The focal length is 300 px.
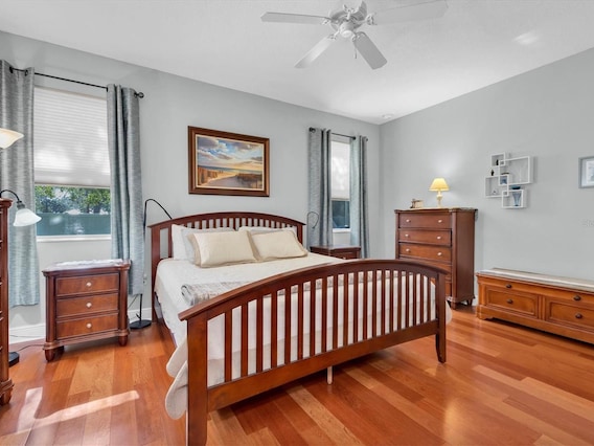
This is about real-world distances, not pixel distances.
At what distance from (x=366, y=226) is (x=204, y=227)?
2.57 meters

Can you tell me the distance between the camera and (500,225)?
3694 mm

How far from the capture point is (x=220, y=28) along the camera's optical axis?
251cm

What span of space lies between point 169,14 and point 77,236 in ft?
7.20

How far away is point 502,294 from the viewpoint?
321 centimetres

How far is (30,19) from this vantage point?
7.69 ft

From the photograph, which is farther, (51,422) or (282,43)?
(282,43)

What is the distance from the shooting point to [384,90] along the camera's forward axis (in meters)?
3.81

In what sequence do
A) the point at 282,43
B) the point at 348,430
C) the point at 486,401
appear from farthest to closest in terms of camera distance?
the point at 282,43 > the point at 486,401 > the point at 348,430

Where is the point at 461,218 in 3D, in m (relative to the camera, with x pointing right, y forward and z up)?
(2.01, 3.72, 0.06)

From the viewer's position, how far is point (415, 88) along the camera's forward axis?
149 inches

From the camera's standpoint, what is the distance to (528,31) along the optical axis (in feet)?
8.75

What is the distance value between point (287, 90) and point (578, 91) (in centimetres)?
304

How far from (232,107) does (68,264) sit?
2486mm

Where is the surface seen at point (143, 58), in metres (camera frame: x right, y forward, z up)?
(-1.57, 2.96, 1.68)

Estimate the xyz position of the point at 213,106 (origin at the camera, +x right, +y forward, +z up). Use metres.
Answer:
(-1.02, 3.58, 1.42)

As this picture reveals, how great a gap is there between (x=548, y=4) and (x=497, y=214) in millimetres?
2156

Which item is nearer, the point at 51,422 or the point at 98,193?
the point at 51,422

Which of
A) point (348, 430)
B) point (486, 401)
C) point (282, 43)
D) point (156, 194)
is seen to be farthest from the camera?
point (156, 194)

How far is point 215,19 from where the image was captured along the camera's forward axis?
2389 millimetres

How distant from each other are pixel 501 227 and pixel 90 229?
4.64 metres

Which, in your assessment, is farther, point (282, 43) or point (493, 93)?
point (493, 93)

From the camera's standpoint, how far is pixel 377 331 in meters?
2.09
